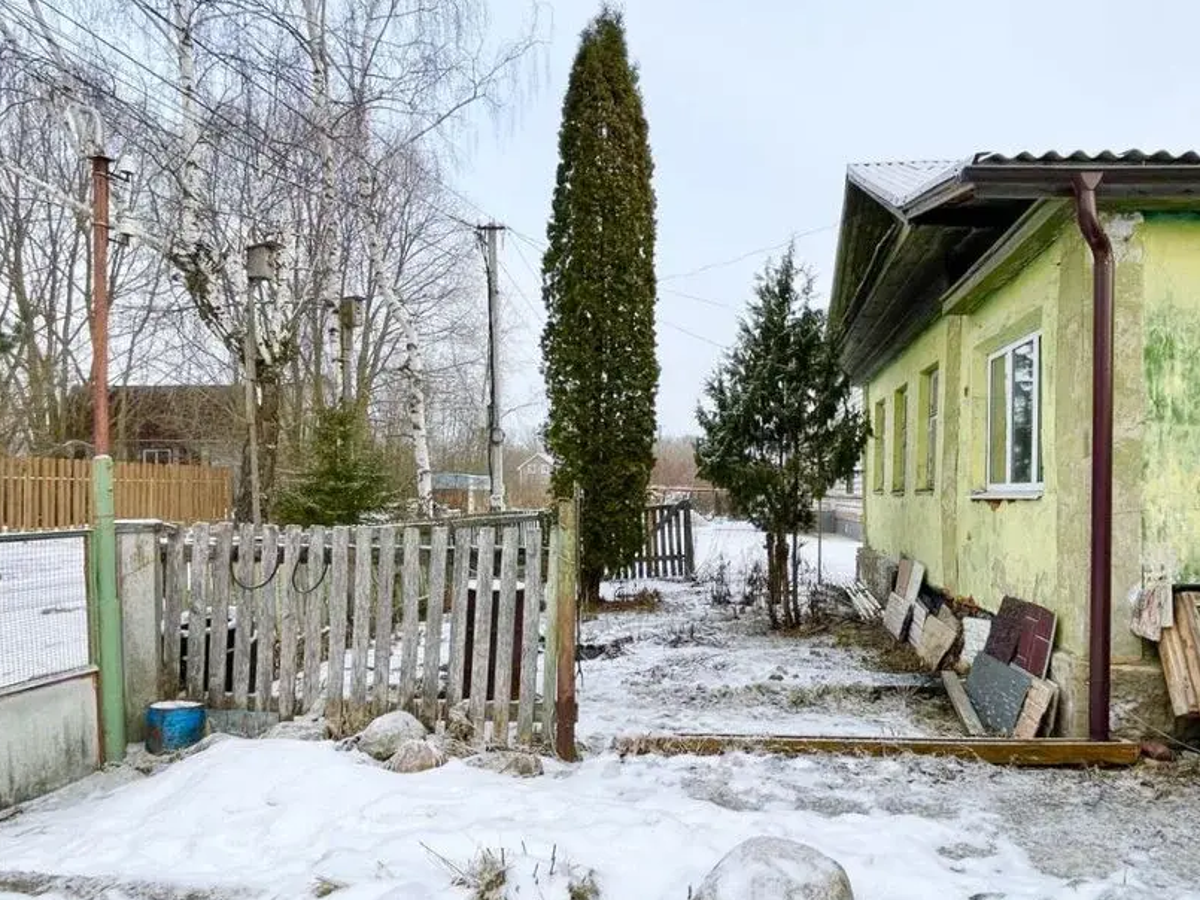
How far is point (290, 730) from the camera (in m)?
4.37
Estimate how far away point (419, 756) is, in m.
3.95
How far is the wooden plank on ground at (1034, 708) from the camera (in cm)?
497.7
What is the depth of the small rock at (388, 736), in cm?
413.1
